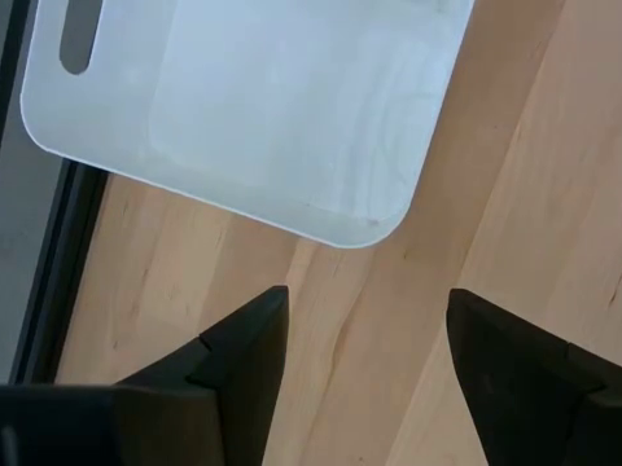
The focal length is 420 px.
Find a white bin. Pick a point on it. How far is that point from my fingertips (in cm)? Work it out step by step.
Where the fingertips would meet: at (370, 310), depth: about 11.0 cm
White bin: at (252, 102), depth: about 25.5 cm
Ahead = object depth - fingertip depth = 25.5 - 11.0 = 14.5 cm
Right of the fingertips: about -5.9 cm
Down from the fingertips: about -10.1 cm
Straight-line distance = sqrt(ahead^2 + right^2 + down^2) = sqrt(14.5^2 + (-5.9)^2 + (-10.1)^2) = 18.6 cm
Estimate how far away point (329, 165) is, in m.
0.24
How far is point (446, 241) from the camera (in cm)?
23.2
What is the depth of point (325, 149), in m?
0.24
